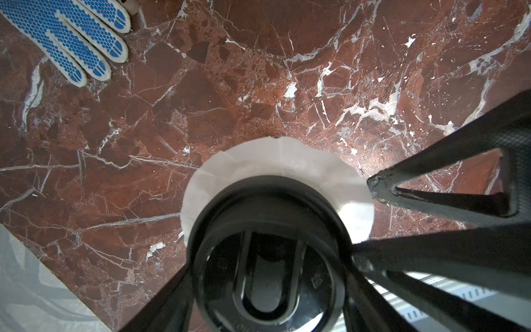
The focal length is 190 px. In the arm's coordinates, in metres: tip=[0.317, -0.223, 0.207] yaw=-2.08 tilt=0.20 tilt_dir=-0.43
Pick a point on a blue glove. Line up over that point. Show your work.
Blue glove: pixel (61, 24)
Spot straight below the gripper: (264, 270)
Gap right in the image ≈ -0.260 m
Gap up in the image ≈ 0.174 m
Image right, in the arm's axes = (cos(yaw), sin(yaw)) = (cos(-2.08), sin(-2.08)) = (-0.487, -0.873)
Image up, in the arm's axes = (-sin(yaw), cos(yaw)) = (0.873, -0.487)
Move = gap right · image right + gap up · image up = -0.260 · (-0.487, -0.873) + 0.174 · (0.873, -0.487) = (0.279, 0.142) m
Goal = tip + move = (0.317, -0.223) + (0.279, 0.142) = (0.596, -0.081) m
Distance to move = √(0.279² + 0.142²) = 0.313 m
Lined up to begin with (within 0.02 m)? 0.313 ≥ 0.02, so no
